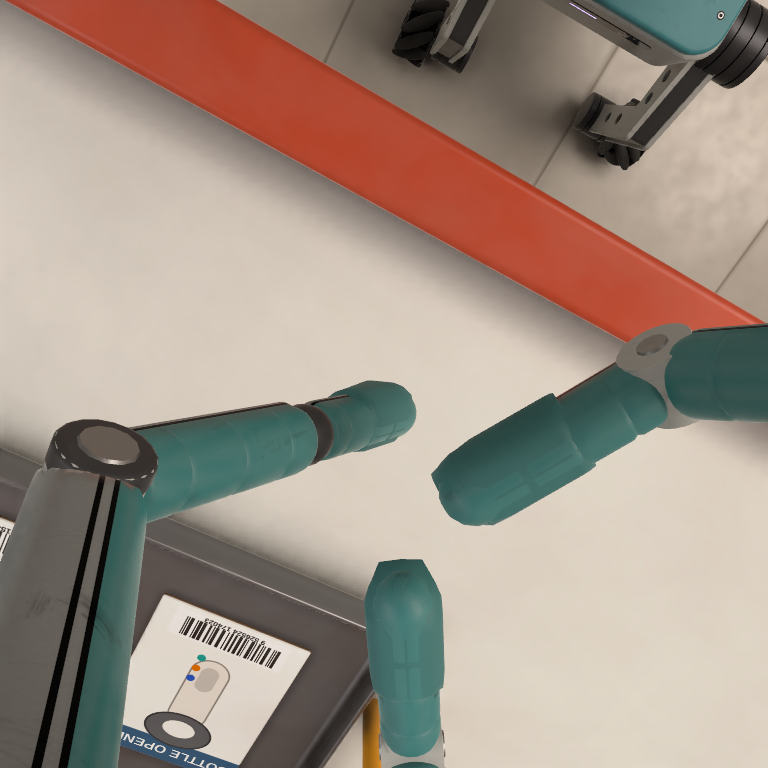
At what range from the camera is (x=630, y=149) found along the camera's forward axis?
107.5 cm

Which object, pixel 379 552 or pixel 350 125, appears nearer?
pixel 350 125

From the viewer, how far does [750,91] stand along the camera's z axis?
113.2 cm

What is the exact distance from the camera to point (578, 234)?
40.6cm

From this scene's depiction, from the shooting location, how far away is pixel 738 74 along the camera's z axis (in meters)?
0.817

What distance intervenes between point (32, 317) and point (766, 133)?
118.2 centimetres

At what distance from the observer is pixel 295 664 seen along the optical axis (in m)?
0.573

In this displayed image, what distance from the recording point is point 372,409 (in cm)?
15.5

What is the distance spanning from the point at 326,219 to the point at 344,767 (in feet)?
1.617

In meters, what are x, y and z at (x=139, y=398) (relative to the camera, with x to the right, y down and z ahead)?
(-0.174, 0.010, 0.489)

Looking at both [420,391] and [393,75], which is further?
[393,75]

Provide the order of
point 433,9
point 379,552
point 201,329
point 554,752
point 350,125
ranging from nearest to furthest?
point 350,125 → point 201,329 → point 379,552 → point 554,752 → point 433,9

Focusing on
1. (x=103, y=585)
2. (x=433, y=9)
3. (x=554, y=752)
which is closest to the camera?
(x=103, y=585)

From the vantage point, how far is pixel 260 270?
1.499ft

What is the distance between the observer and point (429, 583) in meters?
0.131

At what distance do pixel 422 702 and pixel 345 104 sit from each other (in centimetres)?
32.4

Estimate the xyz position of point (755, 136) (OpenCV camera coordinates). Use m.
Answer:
(0.625, -0.417, 1.159)

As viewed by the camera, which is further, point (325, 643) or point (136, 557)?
point (325, 643)

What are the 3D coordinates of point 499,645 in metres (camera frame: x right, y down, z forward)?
(0.098, 0.221, 0.581)

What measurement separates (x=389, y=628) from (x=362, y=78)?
44.13 inches

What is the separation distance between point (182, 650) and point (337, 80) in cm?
45.0

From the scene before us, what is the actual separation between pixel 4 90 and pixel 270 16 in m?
0.773

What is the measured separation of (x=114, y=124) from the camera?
1.382ft
